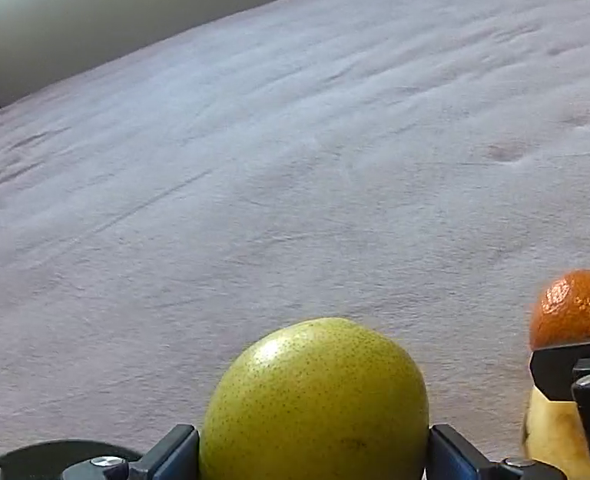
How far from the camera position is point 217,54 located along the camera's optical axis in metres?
1.15

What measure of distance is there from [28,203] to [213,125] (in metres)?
0.29

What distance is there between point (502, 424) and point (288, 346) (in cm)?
20.7

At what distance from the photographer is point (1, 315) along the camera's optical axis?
536 mm

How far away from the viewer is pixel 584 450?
23.6 cm

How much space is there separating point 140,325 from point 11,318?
0.567 ft

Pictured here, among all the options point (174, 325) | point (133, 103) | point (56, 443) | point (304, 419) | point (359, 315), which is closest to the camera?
point (304, 419)

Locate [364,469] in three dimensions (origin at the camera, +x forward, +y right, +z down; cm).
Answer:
(12.2, 1.6, 5.2)

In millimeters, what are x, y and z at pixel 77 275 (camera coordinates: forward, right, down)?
(557, -222, 33)

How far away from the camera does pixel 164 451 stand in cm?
12.1

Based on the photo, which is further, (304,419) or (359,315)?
(359,315)

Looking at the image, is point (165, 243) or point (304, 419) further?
point (165, 243)

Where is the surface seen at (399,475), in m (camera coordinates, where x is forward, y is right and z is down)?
(0.126, 0.025, 0.056)

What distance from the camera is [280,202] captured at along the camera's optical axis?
558mm

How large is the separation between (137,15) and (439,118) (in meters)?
1.82

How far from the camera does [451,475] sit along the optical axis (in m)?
0.12

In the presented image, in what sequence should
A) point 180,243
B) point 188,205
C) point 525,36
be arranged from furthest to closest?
point 525,36 → point 188,205 → point 180,243

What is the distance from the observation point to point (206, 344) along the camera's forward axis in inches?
16.40

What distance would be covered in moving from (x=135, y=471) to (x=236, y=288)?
0.36 metres

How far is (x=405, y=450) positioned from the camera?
0.13 metres

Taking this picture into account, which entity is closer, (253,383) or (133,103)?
(253,383)

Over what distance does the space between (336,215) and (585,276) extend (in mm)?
336

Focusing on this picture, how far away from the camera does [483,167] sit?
0.51m
